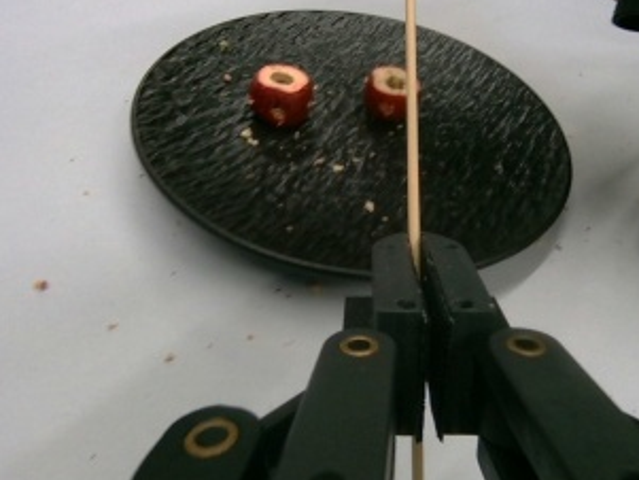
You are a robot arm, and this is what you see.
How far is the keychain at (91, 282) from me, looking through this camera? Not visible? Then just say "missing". missing
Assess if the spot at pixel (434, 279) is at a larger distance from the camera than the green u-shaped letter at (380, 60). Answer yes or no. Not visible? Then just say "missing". missing
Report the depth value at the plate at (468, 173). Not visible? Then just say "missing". I'd estimate 8.6in.
